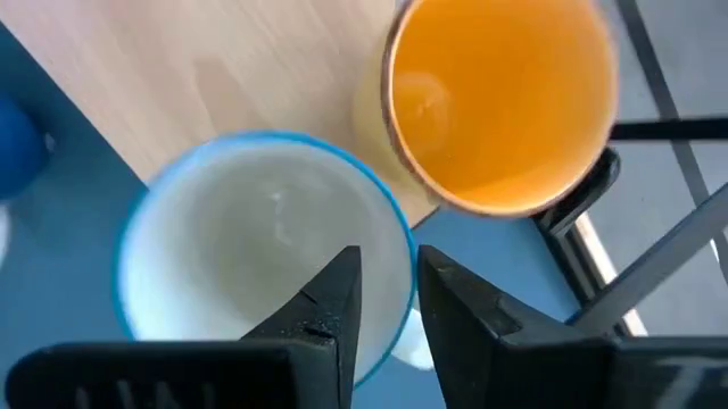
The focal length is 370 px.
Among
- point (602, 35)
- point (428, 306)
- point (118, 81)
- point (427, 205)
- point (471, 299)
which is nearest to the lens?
point (471, 299)

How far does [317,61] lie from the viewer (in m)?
0.214

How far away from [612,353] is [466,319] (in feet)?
0.113

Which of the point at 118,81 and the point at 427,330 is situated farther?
the point at 118,81

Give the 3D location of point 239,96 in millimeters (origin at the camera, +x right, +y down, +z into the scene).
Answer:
(-70, -62, 206)

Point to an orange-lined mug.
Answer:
(499,108)

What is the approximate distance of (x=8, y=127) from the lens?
0.601 feet

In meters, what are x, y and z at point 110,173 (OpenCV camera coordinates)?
(-0.168, -0.021, 0.242)

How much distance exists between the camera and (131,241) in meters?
0.091

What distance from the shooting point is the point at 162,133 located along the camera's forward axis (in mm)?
199

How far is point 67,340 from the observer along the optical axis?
24.4 cm

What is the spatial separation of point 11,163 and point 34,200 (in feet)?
0.205

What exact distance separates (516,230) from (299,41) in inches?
9.02

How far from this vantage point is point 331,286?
7.8 cm

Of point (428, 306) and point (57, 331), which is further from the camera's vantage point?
point (57, 331)

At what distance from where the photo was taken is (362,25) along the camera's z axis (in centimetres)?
21.9

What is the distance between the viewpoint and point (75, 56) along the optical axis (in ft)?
0.612

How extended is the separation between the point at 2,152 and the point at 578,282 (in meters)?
0.406
